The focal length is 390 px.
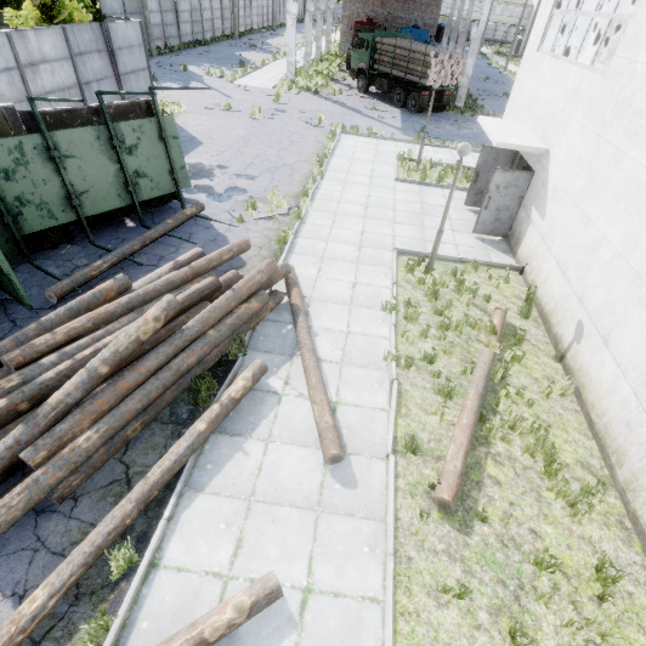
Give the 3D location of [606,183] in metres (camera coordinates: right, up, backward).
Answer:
(5.82, 2.85, -7.68)

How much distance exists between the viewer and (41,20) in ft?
58.6

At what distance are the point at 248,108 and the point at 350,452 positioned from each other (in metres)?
22.9

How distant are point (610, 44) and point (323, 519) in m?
17.7

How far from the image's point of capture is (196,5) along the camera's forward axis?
4101 centimetres

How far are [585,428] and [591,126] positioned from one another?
6713 mm

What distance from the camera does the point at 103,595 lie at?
475 centimetres

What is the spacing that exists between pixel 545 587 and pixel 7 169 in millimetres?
12710

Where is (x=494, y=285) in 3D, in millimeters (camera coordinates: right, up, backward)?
(4785, 1027, -10528)

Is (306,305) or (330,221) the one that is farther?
(330,221)

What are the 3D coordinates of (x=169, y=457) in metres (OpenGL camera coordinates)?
(-2.21, -1.95, -5.75)

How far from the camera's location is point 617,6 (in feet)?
27.7

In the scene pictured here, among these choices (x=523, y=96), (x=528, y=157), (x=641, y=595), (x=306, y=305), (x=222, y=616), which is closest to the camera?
(x=222, y=616)

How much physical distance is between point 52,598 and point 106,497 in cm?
131

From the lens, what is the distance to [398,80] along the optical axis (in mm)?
27237

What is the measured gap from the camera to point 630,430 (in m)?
6.02

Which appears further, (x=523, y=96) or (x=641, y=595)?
(x=523, y=96)

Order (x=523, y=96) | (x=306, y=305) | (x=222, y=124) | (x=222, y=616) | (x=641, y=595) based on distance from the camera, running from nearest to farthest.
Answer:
1. (x=222, y=616)
2. (x=641, y=595)
3. (x=306, y=305)
4. (x=523, y=96)
5. (x=222, y=124)

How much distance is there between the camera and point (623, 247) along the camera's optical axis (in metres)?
6.87

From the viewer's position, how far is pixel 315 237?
1193 centimetres

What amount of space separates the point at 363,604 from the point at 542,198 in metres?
10.6

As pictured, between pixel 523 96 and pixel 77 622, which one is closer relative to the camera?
pixel 77 622

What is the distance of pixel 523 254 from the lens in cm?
1118
